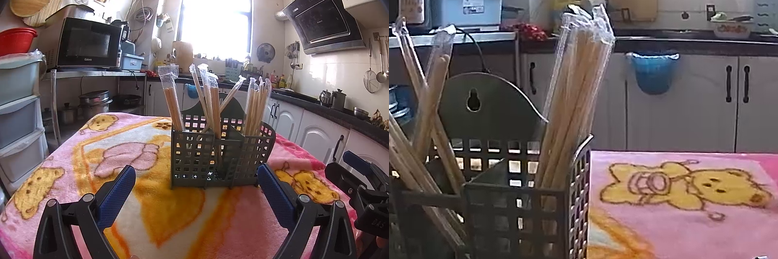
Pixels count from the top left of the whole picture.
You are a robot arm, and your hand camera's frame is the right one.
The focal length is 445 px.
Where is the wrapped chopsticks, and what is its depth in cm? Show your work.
Location: (575, 98)
Edges: (549, 92), (596, 103)
Apparent size = √((596 - 549)² + (103 - 92)²) = 48 px
Physical size ≈ 3.2 cm
Distance from the camera = focal length · physical size / apparent size = 445 · 3.2 / 48 = 29.7 cm
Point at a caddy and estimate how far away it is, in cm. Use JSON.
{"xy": [467, 235], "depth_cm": 25.6}
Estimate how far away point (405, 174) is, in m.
0.26
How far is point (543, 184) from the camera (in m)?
0.29
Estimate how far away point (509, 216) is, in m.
0.25
